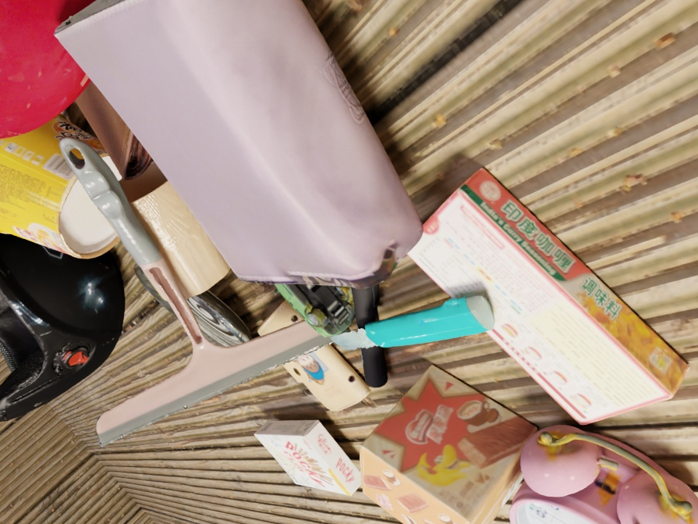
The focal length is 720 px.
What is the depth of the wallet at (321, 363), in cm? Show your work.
Opposite edges: (267, 317), (358, 403)
True size across the view ≈ 12.0 cm
Size in the image = √((358 - 267)² + (403 - 317)²) = 125 px
Distance from the camera = focal length × true size / size in the image = 720 × 12.0 / 125 = 69.1 cm
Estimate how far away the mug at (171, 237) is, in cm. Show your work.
Opposite edges: (143, 174), (211, 288)
True size across the view ≈ 12.1 cm
Size in the image = √((211 - 143)² + (288 - 174)²) = 133 px
Distance from the camera = focal length × true size / size in the image = 720 × 12.1 / 133 = 65.5 cm
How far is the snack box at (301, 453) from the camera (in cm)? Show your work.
Opposite edges: (283, 420), (346, 495)
True size across the view ≈ 11.2 cm
Size in the image = √((346 - 283)² + (495 - 420)²) = 98 px
Distance from the camera = focal length × true size / size in the image = 720 × 11.2 / 98 = 82.3 cm
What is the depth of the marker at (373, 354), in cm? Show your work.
Opposite edges: (365, 288), (377, 387)
True size across the view ≈ 8.0 cm
Size in the image = √((377 - 365)² + (387 - 288)²) = 100 px
Distance from the camera = focal length × true size / size in the image = 720 × 8.0 / 100 = 57.6 cm
